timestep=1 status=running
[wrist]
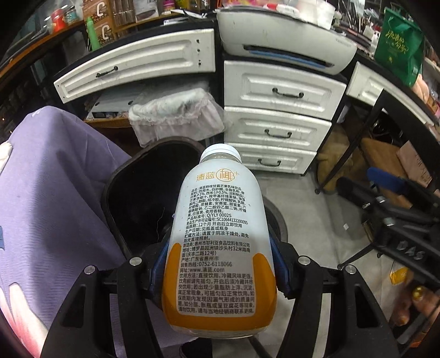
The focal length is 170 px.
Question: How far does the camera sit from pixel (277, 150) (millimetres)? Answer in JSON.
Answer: {"estimate_mm": 693}

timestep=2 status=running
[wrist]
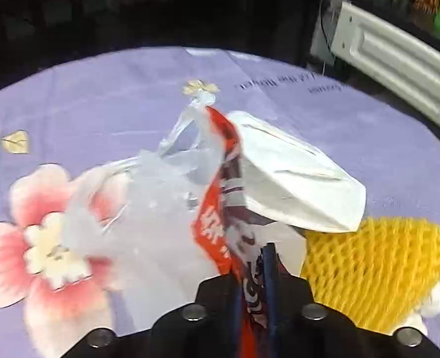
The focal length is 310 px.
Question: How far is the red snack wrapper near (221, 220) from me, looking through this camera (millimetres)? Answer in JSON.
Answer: {"estimate_mm": 131}

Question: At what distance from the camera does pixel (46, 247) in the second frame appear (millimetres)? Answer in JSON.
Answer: {"estimate_mm": 197}

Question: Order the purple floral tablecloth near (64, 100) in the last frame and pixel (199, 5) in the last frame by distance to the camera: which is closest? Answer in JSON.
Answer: {"estimate": "purple floral tablecloth near (64, 100) in the last frame"}

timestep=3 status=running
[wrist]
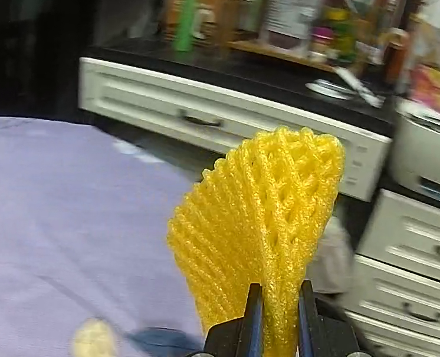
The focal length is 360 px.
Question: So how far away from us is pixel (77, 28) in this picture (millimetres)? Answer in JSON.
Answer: {"estimate_mm": 1282}

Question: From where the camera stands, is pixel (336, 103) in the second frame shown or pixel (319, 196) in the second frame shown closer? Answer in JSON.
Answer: {"estimate": "pixel (319, 196) in the second frame shown"}

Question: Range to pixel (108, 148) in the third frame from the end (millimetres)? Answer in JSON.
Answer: {"estimate_mm": 300}

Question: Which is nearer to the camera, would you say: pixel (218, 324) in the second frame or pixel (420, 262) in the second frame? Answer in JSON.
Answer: {"estimate": "pixel (218, 324) in the second frame"}

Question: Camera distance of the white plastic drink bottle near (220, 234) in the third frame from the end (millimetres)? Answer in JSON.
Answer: {"estimate_mm": 74}

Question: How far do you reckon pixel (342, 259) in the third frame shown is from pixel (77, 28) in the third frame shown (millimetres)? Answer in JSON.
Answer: {"estimate_mm": 1271}

